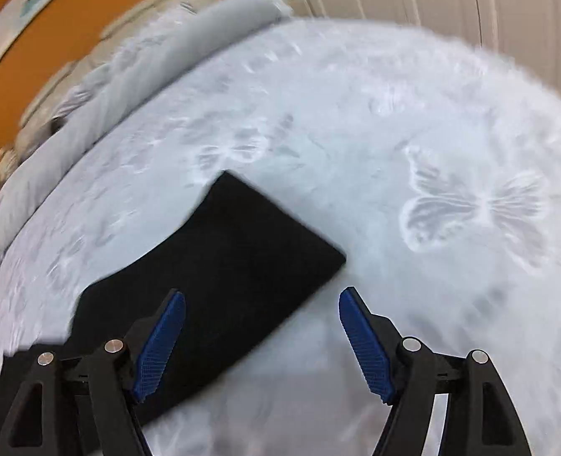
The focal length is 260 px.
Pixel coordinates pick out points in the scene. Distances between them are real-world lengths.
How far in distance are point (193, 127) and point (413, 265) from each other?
14.33 inches

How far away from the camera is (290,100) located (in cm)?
29.7

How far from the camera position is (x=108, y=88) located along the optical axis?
647 mm

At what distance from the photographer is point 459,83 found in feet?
0.669

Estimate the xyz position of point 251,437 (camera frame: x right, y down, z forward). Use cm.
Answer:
(-1.4, 12.3, 11.5)

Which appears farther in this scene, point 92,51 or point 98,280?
point 92,51

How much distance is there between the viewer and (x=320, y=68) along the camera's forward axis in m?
0.323

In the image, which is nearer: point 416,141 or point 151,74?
point 416,141

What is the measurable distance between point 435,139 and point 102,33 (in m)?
2.050

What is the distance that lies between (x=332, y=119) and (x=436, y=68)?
17.0 centimetres

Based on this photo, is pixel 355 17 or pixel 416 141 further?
pixel 355 17

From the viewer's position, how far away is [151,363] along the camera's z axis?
71 millimetres

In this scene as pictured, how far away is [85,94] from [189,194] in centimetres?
128.3

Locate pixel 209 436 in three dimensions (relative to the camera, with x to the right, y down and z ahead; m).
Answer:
(-0.043, 0.135, 0.122)

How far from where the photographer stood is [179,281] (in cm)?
19.5

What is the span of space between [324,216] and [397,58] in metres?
0.269

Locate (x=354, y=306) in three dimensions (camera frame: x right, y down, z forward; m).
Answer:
(0.030, 0.032, 0.099)

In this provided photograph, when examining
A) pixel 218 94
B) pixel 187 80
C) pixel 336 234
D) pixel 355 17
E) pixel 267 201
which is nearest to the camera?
pixel 336 234

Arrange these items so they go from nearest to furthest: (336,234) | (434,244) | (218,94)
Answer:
(434,244) < (336,234) < (218,94)

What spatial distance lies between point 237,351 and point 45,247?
591mm

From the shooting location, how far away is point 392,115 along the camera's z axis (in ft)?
0.698

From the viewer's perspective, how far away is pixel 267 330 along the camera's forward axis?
0.499 ft

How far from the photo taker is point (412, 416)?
0.148 feet
